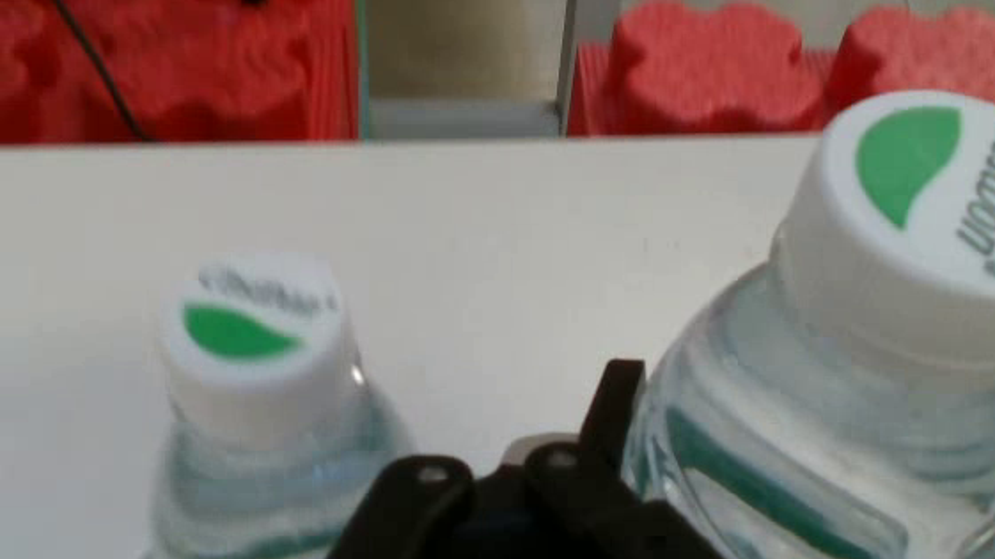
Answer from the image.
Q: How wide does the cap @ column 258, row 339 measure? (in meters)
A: 0.030 meters
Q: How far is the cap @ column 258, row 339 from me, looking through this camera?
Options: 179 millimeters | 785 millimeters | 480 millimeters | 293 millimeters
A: 179 millimeters
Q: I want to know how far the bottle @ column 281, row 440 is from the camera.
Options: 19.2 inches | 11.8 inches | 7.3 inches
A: 7.3 inches
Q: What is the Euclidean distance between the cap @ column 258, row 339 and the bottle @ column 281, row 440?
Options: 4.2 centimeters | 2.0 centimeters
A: 2.0 centimeters
